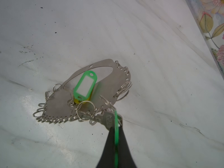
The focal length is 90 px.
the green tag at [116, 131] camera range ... 3.3 inches
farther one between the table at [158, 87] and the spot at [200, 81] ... the spot at [200, 81]
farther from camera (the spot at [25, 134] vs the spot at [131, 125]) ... the spot at [131, 125]
